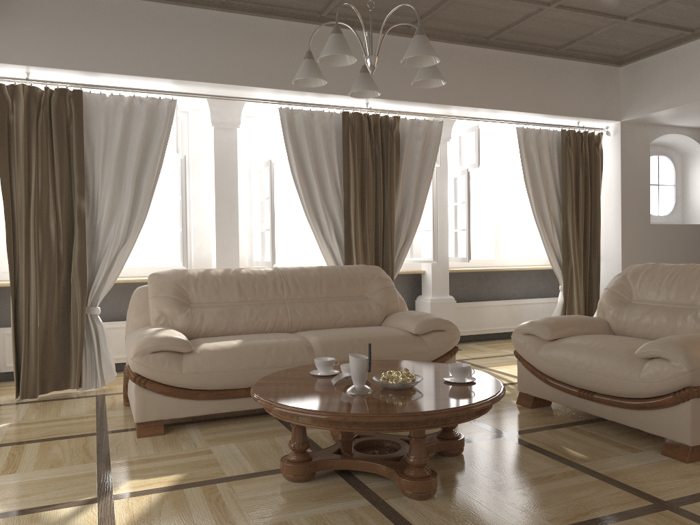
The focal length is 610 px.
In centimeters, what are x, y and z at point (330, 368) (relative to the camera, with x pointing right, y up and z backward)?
(-10, -52, -300)

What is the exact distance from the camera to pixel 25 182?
422 centimetres

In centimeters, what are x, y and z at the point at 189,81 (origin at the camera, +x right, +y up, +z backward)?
(-120, 136, -455)

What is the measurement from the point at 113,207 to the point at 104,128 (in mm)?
585

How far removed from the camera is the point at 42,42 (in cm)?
417

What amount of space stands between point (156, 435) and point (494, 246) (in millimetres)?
4583

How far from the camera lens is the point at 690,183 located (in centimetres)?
686

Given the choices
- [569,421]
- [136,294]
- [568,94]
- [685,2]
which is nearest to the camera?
[569,421]

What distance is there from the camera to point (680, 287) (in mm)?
3504

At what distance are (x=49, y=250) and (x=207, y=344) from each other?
5.22 feet

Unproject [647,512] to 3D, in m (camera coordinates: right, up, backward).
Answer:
(1.12, -0.94, -2.29)

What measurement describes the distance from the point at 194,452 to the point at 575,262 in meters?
4.37

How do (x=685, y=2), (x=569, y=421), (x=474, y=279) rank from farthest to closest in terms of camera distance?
(x=474, y=279) > (x=685, y=2) > (x=569, y=421)

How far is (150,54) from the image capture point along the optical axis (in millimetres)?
4440

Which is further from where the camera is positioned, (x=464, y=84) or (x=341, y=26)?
(x=464, y=84)

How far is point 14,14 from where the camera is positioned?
4099mm

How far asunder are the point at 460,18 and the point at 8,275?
4.27 m

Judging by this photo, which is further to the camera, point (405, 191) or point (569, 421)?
point (405, 191)

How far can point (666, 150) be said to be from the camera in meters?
6.84

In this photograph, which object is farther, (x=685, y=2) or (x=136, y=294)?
(x=685, y=2)

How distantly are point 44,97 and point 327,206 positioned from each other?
2283mm

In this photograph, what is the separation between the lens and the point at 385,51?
5187 mm

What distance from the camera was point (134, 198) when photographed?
462 cm
